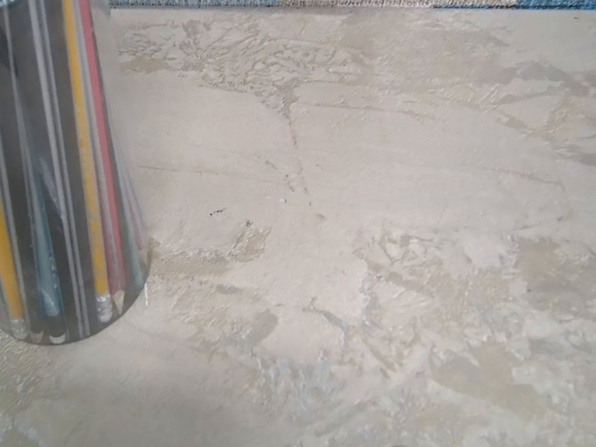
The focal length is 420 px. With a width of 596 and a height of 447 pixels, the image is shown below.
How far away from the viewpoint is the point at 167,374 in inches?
6.59

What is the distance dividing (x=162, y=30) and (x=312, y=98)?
141 millimetres

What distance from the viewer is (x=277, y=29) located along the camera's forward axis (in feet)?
1.142

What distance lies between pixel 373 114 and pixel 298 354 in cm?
16.5

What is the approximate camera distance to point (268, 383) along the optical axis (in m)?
0.175

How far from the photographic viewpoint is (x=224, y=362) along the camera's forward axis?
0.176 meters

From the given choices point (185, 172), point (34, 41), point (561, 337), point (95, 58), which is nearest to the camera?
point (34, 41)

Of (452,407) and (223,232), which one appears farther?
(223,232)

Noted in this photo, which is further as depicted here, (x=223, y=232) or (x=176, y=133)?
(x=176, y=133)

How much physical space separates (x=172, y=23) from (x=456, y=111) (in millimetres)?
220

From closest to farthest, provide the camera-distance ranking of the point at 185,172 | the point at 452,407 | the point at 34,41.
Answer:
the point at 34,41 → the point at 452,407 → the point at 185,172

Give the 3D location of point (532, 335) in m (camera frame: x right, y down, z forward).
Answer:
(0.092, 0.044, 0.212)

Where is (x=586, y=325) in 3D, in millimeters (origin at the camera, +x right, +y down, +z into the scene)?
(114, 41, 220)

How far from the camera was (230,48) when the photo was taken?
324 mm

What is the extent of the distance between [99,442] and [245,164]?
0.158m

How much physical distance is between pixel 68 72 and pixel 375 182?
183 millimetres

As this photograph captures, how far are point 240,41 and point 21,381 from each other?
275mm

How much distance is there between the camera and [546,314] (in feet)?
0.722

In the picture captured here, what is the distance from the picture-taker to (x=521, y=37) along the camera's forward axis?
0.370 meters

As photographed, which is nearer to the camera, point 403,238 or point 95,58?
point 95,58

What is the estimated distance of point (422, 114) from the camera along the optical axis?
11.76 inches

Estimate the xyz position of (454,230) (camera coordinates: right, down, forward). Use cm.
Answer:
(7.2, 0.4, 24.2)

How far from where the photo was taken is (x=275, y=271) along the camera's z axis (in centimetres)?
20.9
